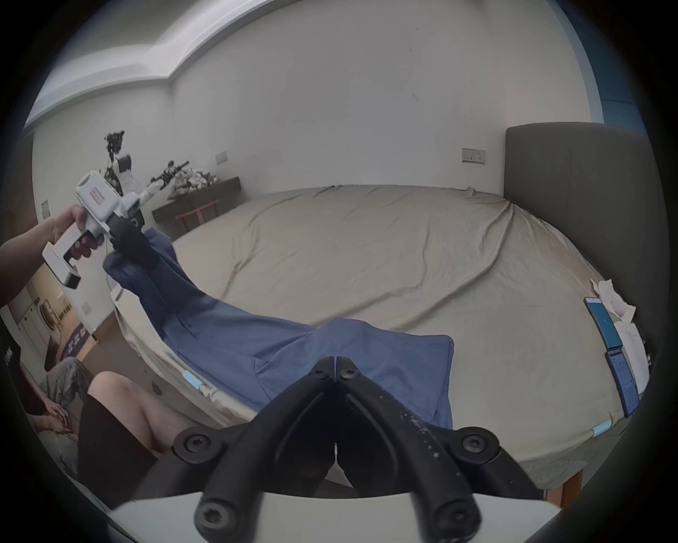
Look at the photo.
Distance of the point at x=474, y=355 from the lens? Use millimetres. 233 mm or so.
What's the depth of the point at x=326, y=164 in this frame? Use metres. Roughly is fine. The camera is 1.39 m from the point at x=326, y=164.
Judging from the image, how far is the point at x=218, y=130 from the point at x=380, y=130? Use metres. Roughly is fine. Estimated: 1.55 m.
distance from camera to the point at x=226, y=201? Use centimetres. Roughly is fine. Looks like 169 cm.
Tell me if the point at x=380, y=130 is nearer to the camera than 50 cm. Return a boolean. False
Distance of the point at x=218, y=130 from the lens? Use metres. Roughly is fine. I'd say 1.41 m.
